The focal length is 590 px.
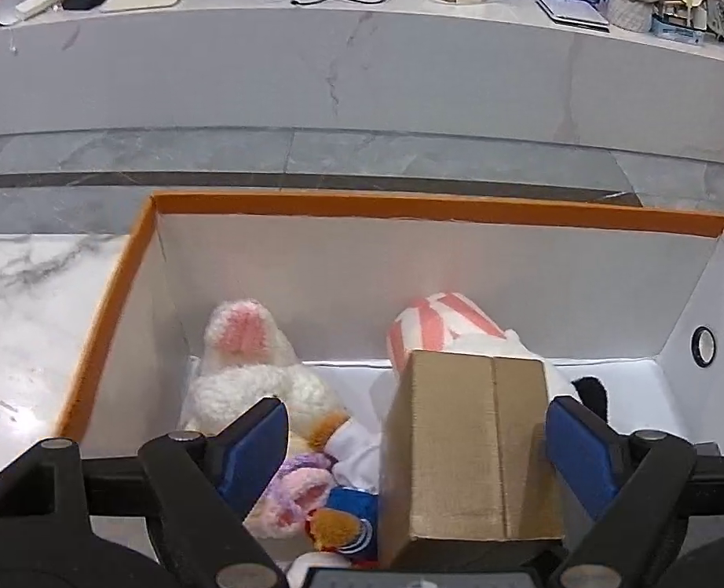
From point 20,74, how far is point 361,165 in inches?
36.25

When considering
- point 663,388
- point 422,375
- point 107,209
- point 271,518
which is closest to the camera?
point 422,375

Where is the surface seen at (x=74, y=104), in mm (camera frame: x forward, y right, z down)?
(1306, -738, -468)

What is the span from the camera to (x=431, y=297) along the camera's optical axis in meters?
0.287

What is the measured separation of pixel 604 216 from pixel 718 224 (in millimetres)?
70

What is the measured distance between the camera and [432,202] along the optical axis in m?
0.261

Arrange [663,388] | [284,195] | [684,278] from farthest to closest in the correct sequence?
1. [663,388]
2. [684,278]
3. [284,195]

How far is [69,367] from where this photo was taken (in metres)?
0.330

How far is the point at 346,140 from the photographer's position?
1.351 m

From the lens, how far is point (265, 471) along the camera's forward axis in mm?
126

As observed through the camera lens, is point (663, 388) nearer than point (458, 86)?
Yes

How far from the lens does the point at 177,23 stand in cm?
117.9

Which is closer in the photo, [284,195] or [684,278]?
[284,195]

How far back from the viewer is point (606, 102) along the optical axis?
51.13 inches

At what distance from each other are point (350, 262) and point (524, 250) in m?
0.085

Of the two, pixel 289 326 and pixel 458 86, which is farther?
pixel 458 86

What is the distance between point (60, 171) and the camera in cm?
124.0

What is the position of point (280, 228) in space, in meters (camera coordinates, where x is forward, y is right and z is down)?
(0.269, -0.038, -0.030)

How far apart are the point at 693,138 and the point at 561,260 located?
137.5 cm

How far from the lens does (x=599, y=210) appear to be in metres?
0.264

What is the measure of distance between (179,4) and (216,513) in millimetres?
1370

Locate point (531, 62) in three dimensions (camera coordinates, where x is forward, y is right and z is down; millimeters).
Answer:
(1240, 384, -535)

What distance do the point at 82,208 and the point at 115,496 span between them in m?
1.210
